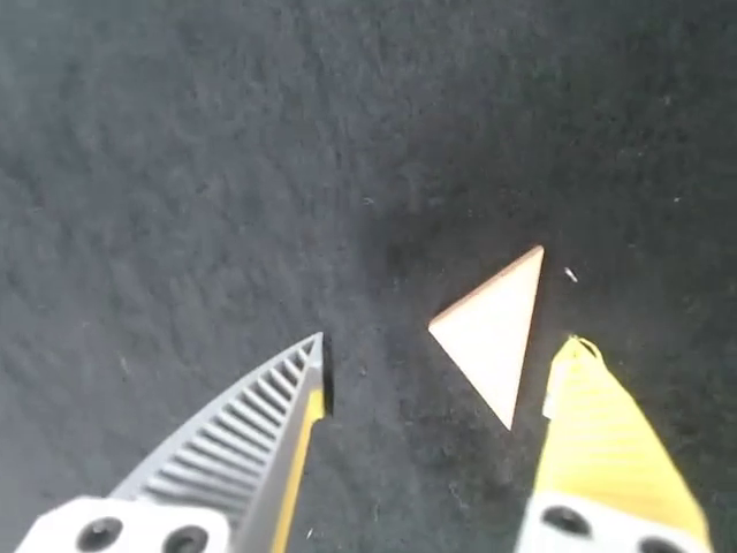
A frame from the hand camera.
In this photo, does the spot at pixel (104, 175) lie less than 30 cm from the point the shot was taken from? yes
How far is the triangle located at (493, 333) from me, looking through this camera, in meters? approximately 0.138 m
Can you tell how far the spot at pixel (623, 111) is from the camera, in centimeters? approximately 12.3 cm
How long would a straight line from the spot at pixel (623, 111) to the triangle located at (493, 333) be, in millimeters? approximately 62 mm
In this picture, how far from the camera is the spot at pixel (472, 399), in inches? approximately 5.8 in
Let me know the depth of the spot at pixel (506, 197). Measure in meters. approximately 0.132 m
